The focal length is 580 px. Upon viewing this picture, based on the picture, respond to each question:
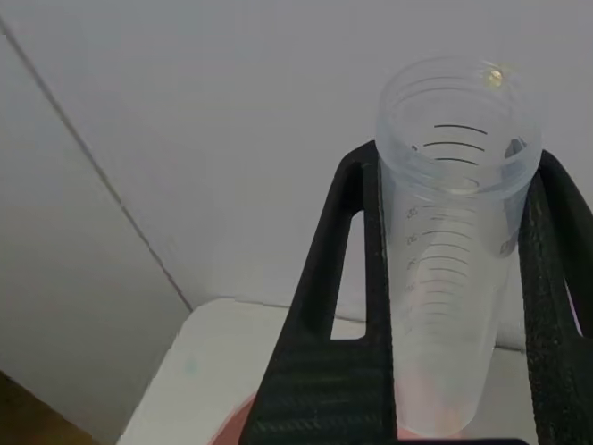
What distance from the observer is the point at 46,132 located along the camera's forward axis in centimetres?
37.0

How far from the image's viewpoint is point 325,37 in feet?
0.819

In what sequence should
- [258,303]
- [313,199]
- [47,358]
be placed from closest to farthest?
1. [313,199]
2. [258,303]
3. [47,358]

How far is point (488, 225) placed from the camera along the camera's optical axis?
0.107m

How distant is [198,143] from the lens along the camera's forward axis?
0.337 meters

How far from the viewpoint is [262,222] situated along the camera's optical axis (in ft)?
1.248

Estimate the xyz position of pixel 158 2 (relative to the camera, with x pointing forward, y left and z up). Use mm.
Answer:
(268, 61, 100)

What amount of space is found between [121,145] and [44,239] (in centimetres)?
16.9

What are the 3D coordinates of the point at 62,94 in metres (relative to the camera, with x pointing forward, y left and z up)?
(0.340, 0.126, 0.072)

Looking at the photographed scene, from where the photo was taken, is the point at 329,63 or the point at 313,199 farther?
the point at 313,199

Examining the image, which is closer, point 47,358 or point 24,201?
point 24,201

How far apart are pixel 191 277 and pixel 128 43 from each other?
0.718 feet

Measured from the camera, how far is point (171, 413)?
1.455 feet

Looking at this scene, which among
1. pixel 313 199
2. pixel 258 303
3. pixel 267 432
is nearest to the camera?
pixel 267 432

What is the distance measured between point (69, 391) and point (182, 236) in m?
0.547

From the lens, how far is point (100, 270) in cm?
50.9

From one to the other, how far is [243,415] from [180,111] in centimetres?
17.4

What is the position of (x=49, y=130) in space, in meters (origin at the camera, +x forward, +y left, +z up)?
(0.368, 0.143, 0.056)

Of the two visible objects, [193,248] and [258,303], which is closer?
[193,248]

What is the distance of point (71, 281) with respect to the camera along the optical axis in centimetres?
54.3

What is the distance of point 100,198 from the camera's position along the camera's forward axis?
0.415 metres

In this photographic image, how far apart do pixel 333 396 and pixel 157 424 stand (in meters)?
0.398

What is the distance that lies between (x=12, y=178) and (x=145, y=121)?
0.139 metres
